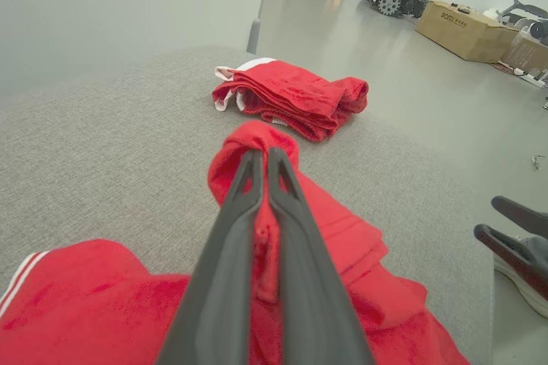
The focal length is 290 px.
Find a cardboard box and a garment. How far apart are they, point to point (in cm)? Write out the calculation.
Cardboard box: pixel (468, 33), depth ≈ 205.5 cm
Garment: pixel (278, 91), depth ≈ 29.8 cm
Difference across the image ≈ 170.6 cm
Depth difference = 205.5 − 29.8 = 175.7 cm
Straight-line distance = √(difference across the image² + depth difference²) = √(170.6² + 175.7²) = 244.9 cm
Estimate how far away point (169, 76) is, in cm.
37.4
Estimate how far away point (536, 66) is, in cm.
221.0
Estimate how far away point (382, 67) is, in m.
1.66
